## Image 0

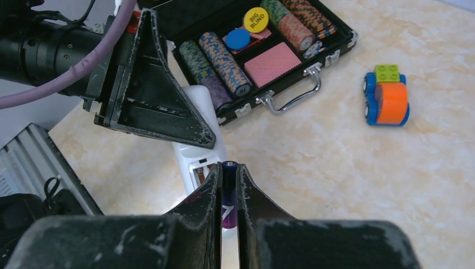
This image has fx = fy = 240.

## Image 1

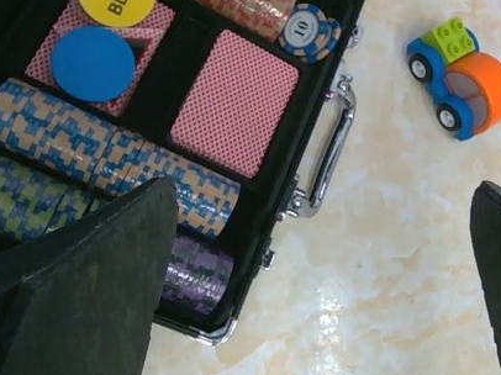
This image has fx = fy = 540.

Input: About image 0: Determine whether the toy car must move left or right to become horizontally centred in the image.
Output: left
